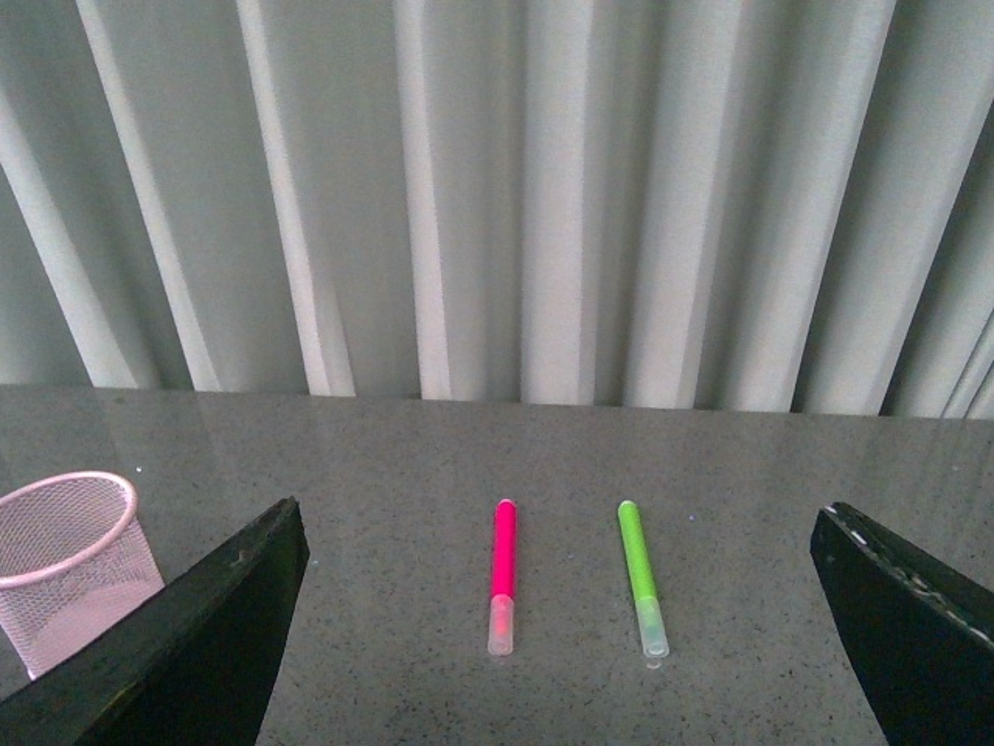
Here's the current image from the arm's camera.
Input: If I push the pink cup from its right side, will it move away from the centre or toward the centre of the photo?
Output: Away from the centre
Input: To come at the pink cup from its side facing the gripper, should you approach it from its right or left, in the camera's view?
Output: Right
